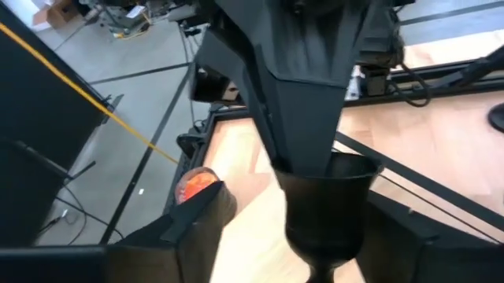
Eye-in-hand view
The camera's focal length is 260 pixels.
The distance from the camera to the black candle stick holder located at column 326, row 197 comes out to 7 centimeters.
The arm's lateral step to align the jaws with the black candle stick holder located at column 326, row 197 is 1 centimeter to the right.
